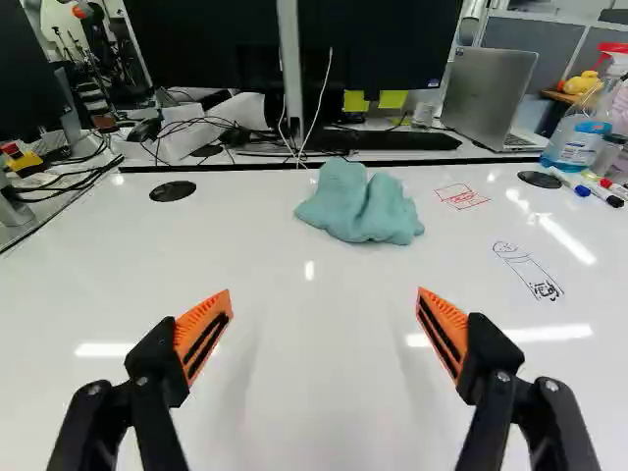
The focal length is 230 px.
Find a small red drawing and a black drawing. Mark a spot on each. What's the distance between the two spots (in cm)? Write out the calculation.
Small red drawing: pixel (461, 196), depth ≈ 48.3 cm
Black drawing: pixel (529, 270), depth ≈ 32.9 cm
Gap in the image plane ≈ 13.6 cm
Depth gap = 48.3 - 32.9 = 15.4 cm
Distance = √(gap in the image plane² + depth gap²) = √(13.6² + 15.4²) = 20.5 cm
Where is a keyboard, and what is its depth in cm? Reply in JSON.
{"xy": [392, 141], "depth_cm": 65.0}
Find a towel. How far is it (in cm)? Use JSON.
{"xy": [361, 204], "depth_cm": 40.4}
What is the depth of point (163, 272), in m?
0.309
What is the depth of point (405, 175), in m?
0.561
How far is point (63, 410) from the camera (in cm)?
18.9
